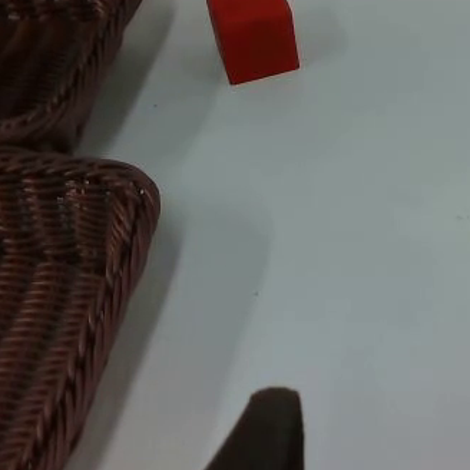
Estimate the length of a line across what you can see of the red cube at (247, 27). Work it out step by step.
True span ≈ 5.1 cm
Opposite edges: (215, 35), (293, 16)
Span in the image = √((293 − 215)² + (35 − 16)²) = 80 px
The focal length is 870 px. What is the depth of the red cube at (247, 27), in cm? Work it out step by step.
Distance from the camera = focal length × true span / span in the image = 870 × 5.1 / 80 = 55.5 cm
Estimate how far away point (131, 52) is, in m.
0.613
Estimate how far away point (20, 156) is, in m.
0.465
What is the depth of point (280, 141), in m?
0.545
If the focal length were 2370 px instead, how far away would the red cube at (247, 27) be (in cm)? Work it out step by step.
Distance from the camera = focal length × true span / span in the image = 2370 × 5.1 / 80 = 151.1 cm
